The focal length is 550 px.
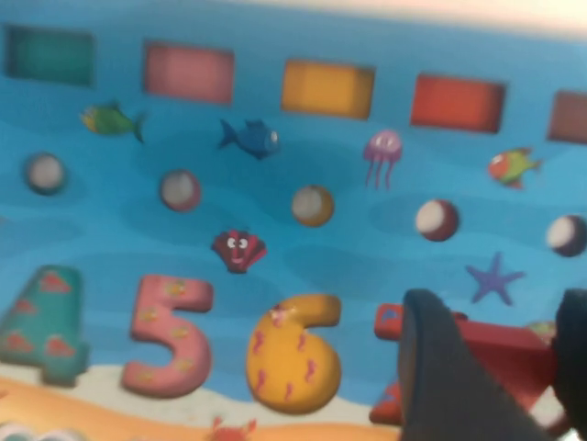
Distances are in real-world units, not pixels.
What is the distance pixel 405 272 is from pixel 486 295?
2.6 centimetres

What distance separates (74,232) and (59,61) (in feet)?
0.174

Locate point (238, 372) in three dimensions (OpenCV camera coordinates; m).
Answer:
(-0.016, 0.048, 0.183)

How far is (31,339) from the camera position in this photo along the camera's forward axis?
184mm

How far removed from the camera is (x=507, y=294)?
17.4 centimetres

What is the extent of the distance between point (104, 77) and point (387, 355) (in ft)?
0.408

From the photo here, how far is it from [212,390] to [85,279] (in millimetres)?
55

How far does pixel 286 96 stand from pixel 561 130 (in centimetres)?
8.3

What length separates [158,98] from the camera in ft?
0.558

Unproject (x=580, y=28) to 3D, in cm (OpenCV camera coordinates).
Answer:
(8.6, -5.8, 16.3)

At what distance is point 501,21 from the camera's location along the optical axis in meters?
0.164

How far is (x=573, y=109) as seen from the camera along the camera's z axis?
0.544 feet

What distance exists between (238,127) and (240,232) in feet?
0.108

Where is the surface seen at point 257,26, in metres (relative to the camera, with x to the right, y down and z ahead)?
(-0.009, -0.060, 0.166)

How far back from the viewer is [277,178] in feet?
0.566

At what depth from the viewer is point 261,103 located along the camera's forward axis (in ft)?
0.557

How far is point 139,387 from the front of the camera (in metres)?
0.185

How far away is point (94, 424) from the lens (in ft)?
0.614
